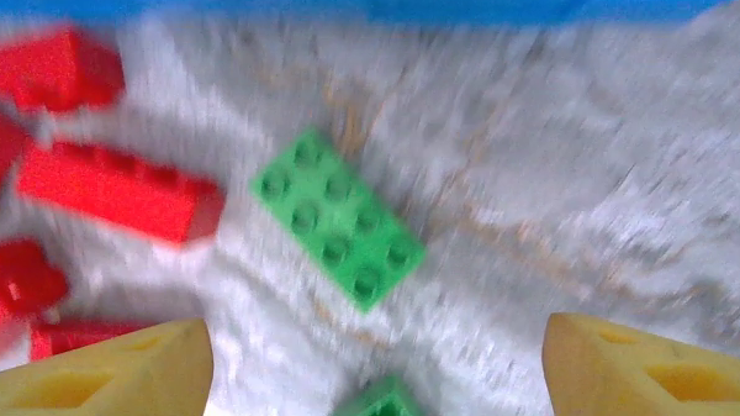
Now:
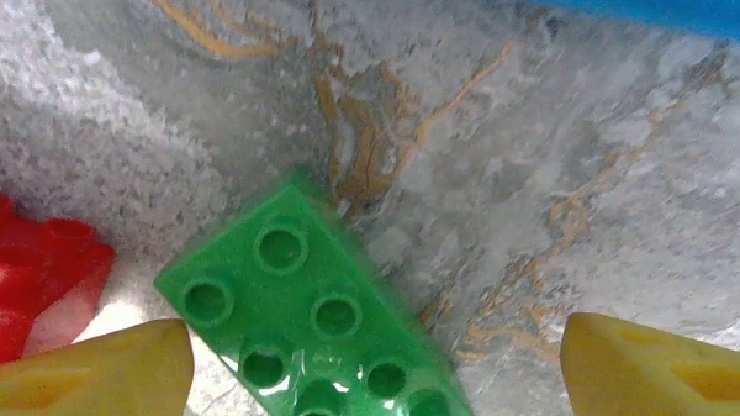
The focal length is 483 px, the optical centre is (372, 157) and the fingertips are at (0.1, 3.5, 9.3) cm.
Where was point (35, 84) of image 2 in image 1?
[186, 113]
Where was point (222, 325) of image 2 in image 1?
[280, 201]
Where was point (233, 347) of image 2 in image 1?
[287, 214]
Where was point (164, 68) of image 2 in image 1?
[247, 95]
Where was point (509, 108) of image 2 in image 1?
[426, 87]
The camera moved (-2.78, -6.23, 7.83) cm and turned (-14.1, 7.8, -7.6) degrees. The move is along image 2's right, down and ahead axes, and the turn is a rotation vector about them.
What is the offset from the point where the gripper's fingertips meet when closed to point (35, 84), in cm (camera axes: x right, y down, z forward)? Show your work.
Same point in image 1: (186, 113)
Lens distortion: small
With the camera's turn undone = (186, 113) rotated by (14.1, -7.8, 7.6) degrees = (108, -53)
Shift in y = -53 − 84 = -137 px
Pixels from centre = -53 − 157 = -210 px
Depth = (focal length × move down − pixels from centre × move ahead) ÷ shift = (483 × (-6.23) − (-210) × 7.83) ÷ (-137) = (-3009.09 − (-1644.3)) ÷ (-137) = -1364.79 ÷ (-137) = 10.0 cm
Right of the camera = (x − centre x) × depth ÷ focal length = (35 − 372) × 10.0 ÷ 483 = -7.0 cm
Down from the camera = (y − centre y) × depth ÷ focal length = (84 − 157) × 10.0 ÷ 483 = -1.5 cm
Offset = (right, down, depth) − fingertips = (-7.0, -1.5, 10.0) − (0.1, 3.5, 9.3) = (-7.1, -5.0, 0.7) cm
Between the fingers? no
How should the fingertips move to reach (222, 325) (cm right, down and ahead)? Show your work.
Same point in image 1: (280, 201)
Lens distortion: small
With the camera's turn undone = (280, 201) rotated by (14.1, -7.8, 7.6) degrees = (211, 63)
Shift in y = 63 − 325 = -262 px
Pixels from centre = 63 − 157 = -94 px
Depth = (focal length × move down − pixels from centre × move ahead) ÷ shift = (483 × (-6.23) − (-94) × 7.83) ÷ (-262) = (-3009.09 − (-736.02)) ÷ (-262) = -2273.07 ÷ (-262) = 8.7 cm
Right of the camera = (x − centre x) × depth ÷ focal length = (222 − 372) × 8.7 ÷ 483 = -2.7 cm
Down from the camera = (y − centre y) × depth ÷ focal length = (325 − 157) × 8.7 ÷ 483 = 3.0 cm
Offset = (right, down, depth) − fingertips = (-2.7, 3.0, 8.7) − (0.1, 3.5, 9.3) = (-2.8, -0.5, -0.6) cm
Between the fingers? maybe
